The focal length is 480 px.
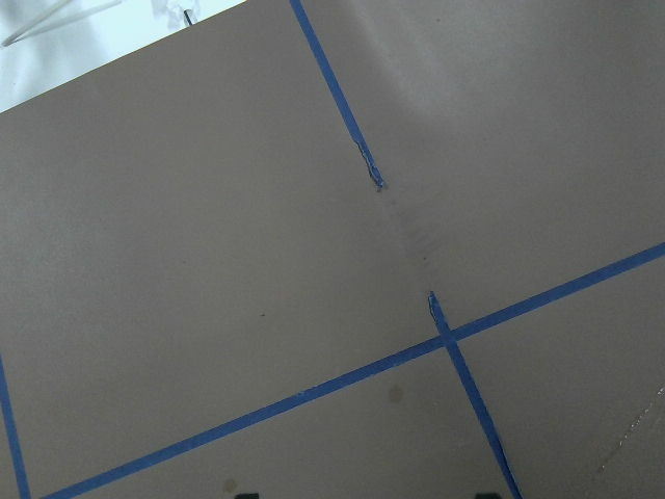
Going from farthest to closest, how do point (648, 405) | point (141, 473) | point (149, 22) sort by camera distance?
point (149, 22) → point (141, 473) → point (648, 405)

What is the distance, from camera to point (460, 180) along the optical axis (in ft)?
1.441

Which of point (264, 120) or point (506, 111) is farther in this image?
point (264, 120)

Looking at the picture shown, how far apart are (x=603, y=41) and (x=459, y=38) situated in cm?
13.1

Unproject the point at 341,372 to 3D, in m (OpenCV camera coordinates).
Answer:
(0.007, 0.104, 0.418)

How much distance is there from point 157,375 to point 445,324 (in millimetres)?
262

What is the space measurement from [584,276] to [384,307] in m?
0.169

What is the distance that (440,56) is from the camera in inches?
18.47

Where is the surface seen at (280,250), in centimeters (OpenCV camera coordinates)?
(-4.9, -0.2, 45.0)

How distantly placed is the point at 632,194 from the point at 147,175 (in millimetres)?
451

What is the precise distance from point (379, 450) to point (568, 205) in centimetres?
26.5

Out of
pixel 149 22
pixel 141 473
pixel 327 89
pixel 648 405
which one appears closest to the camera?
pixel 648 405

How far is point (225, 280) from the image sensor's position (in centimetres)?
45.0

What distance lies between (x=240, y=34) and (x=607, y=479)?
0.526 meters

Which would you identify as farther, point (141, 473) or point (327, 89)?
point (327, 89)

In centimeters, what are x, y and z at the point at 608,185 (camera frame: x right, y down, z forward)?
(23.9, -5.8, 41.9)

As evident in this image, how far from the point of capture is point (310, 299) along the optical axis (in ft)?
1.428

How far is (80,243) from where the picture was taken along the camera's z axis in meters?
0.480

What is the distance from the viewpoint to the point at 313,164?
46.3 cm

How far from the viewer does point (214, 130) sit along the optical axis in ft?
1.597

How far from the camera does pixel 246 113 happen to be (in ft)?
1.593

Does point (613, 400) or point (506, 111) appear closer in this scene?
point (613, 400)

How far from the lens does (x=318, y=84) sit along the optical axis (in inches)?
18.95
